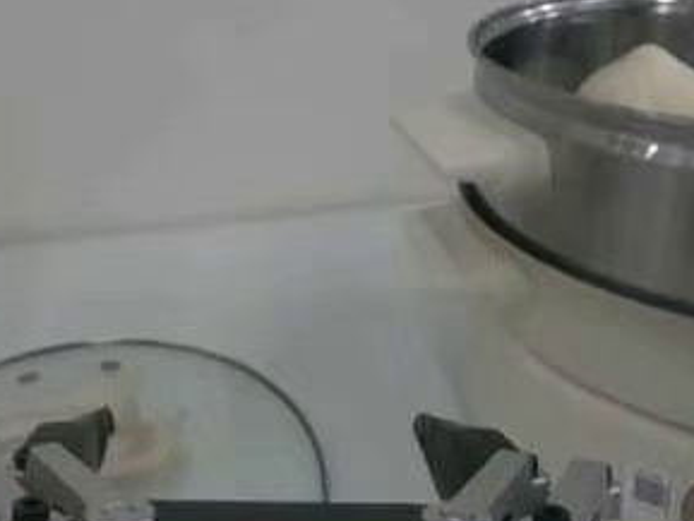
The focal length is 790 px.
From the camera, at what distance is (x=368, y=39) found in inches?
26.42

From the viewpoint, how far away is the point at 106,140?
66.2cm

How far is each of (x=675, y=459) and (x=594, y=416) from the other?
0.035 m

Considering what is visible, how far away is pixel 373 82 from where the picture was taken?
68.9 cm

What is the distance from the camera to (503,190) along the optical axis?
0.353 meters

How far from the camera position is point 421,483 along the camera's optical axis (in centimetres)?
44.0

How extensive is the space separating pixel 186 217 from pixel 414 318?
24.8 centimetres

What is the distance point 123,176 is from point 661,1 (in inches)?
17.12

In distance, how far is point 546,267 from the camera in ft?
1.129

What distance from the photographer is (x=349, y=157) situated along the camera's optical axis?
71.7 cm

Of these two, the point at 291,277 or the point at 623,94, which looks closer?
the point at 623,94

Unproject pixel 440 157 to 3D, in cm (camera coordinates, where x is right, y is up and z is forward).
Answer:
(3.8, 4.3, 33.6)

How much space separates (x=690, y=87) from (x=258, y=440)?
30.7 centimetres

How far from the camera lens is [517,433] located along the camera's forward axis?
16.30 inches

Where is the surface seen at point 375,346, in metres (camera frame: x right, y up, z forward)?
(0.018, -0.058, 0.546)

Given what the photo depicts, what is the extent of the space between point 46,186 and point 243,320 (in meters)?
0.237

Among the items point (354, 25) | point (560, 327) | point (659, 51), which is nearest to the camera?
point (560, 327)

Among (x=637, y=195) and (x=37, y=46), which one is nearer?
(x=637, y=195)

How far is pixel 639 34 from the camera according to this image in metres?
0.485

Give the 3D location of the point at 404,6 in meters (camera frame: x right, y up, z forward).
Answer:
(0.046, 0.212, 0.665)

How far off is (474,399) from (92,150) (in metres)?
0.394

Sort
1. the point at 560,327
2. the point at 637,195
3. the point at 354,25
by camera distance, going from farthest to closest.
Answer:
the point at 354,25 > the point at 560,327 > the point at 637,195
